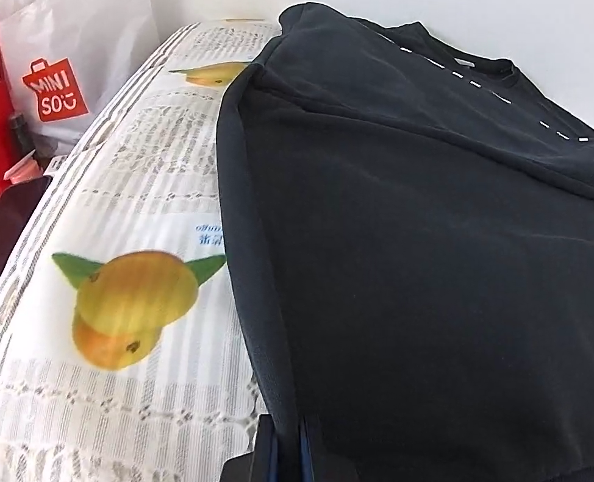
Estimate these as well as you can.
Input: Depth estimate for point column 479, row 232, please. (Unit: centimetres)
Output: About 21 cm
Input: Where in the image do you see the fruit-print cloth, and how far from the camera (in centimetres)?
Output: column 96, row 382, 12 cm
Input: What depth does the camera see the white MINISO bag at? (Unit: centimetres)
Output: About 37 cm
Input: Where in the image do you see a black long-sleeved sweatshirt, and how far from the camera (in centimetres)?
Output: column 474, row 272, 19 cm
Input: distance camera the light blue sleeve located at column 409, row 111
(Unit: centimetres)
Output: No light blue sleeve visible
